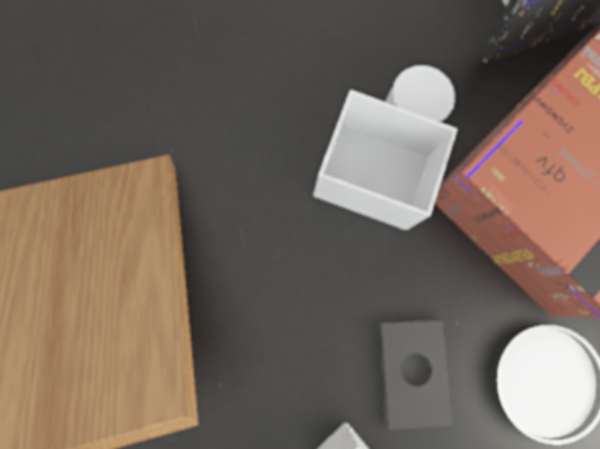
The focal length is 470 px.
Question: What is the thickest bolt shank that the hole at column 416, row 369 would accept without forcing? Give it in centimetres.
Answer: roughly 2.7 cm

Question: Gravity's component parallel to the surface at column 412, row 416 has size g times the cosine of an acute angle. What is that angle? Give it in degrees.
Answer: roughly 90 deg

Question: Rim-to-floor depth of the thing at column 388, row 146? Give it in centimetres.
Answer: roughly 6.9 cm

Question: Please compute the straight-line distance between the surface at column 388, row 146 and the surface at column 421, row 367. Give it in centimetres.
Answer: roughly 19.8 cm

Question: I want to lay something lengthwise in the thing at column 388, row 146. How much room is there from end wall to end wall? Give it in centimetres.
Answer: roughly 8.6 cm

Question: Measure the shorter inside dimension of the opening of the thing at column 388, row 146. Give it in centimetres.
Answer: roughly 7.1 cm

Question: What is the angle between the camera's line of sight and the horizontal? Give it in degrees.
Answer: roughly 80 deg

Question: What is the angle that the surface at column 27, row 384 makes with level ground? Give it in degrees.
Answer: roughly 29 deg

